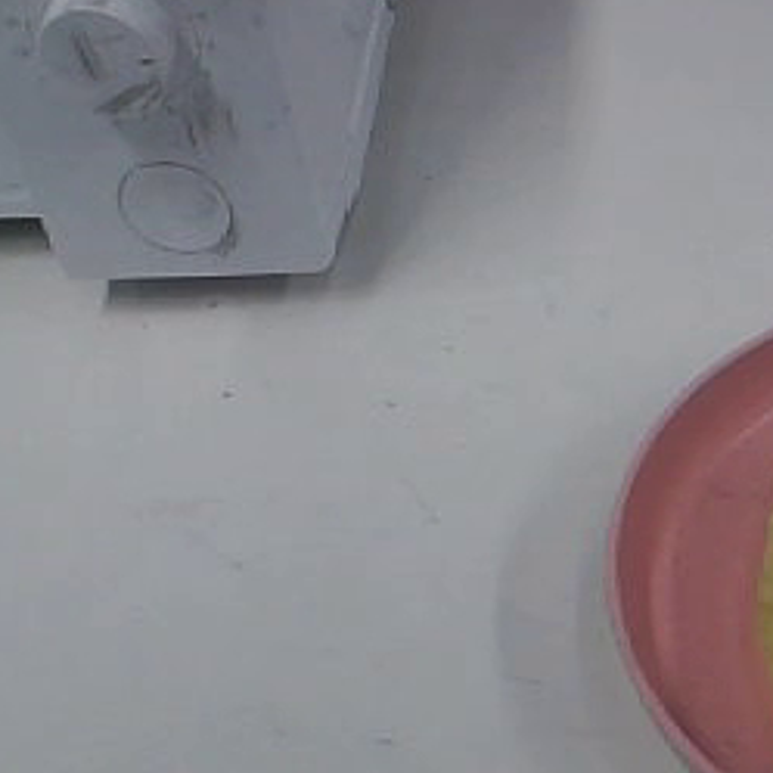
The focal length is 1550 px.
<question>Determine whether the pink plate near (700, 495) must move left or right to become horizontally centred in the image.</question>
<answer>left</answer>
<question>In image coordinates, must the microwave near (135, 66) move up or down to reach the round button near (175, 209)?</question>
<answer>down</answer>
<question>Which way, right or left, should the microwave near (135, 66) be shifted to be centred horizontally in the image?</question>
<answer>right</answer>
